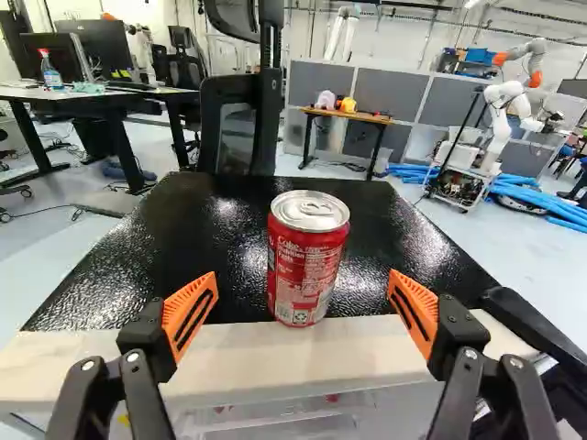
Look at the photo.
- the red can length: 111 millimeters
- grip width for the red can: 52 millimeters
